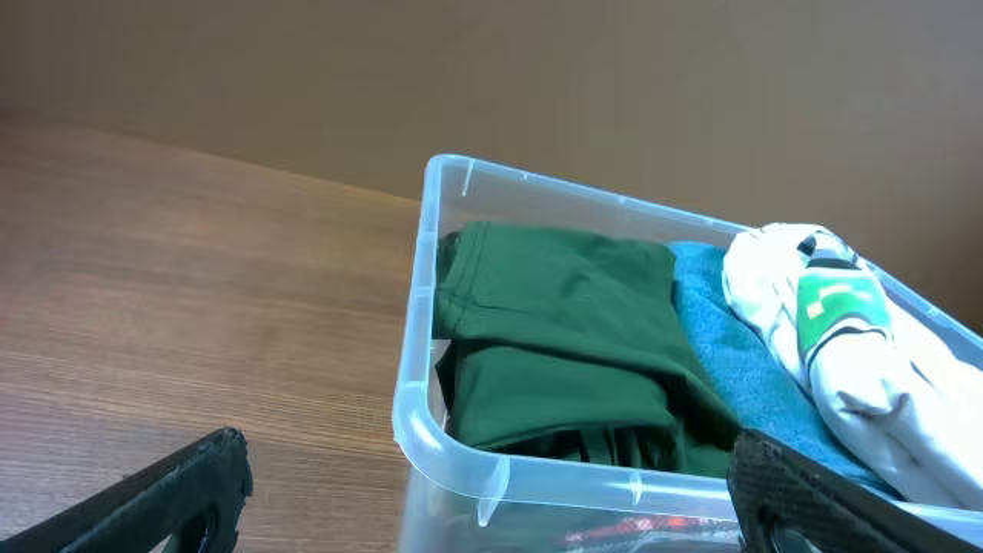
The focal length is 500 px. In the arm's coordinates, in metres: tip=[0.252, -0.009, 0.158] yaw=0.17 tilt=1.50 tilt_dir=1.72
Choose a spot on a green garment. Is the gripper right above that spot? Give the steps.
Green garment: pixel (561, 309)
Where the gripper would land: below the image
Offset right in the image ≈ 0.045 m
Offset up in the image ≈ 0.124 m
Image right, in the arm's axes = (cos(yaw), sin(yaw)) = (cos(0.17), sin(0.17)) = (0.986, 0.169)
Image up, in the arm's axes = (-sin(yaw), cos(yaw)) = (-0.169, 0.986)
Move = offset right × image right + offset up × image up = 0.045 × (0.986, 0.169) + 0.124 × (-0.169, 0.986) = (0.023, 0.130) m
New position = tip + move = (0.252, -0.009) + (0.023, 0.130) = (0.275, 0.121) m
Distance to move = √(0.023² + 0.130²) = 0.132 m
Lined up (within 0.02 m)? 0.132 ≥ 0.02, so no
